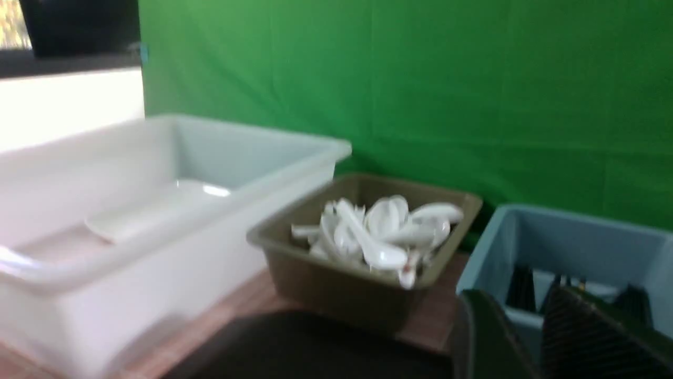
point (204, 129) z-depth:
86.3 cm
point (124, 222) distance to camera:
75.2 cm
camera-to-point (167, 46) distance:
88.5 cm
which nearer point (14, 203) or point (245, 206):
Point (245, 206)
